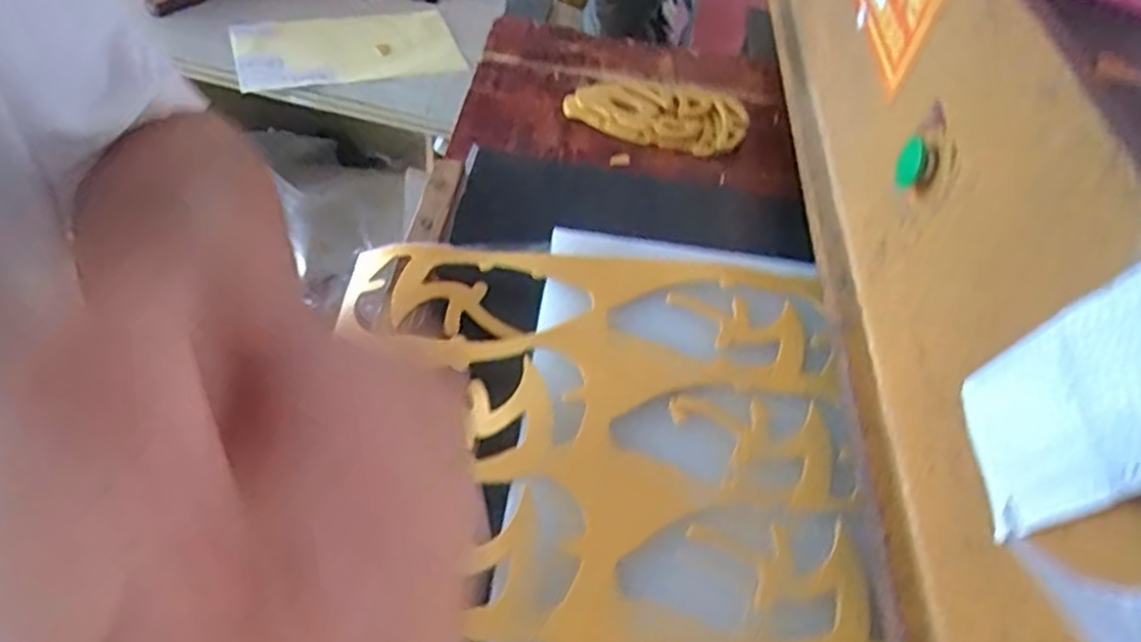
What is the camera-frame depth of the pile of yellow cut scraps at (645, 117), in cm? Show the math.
Opposite edges: (567, 94), (747, 132)
Real size across the view ~ 23.3 cm
Size in pixels = sqrt((747 - 567)**2 + (132 - 94)**2) = 184 px
Focal length ~ 740 px
Distance from the camera = focal length * real size / size in pixels = 740 * 23.3 / 184 = 93.7 cm
